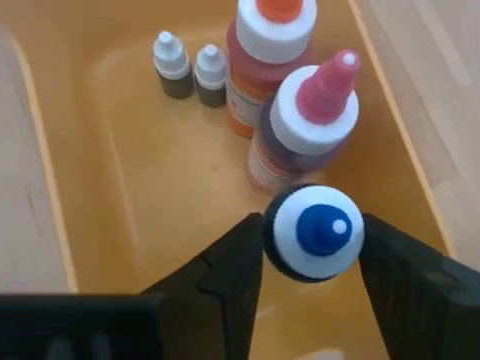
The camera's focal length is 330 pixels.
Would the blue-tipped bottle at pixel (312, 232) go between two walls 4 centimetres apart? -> Yes
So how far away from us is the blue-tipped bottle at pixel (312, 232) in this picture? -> Approx. 8.5 centimetres
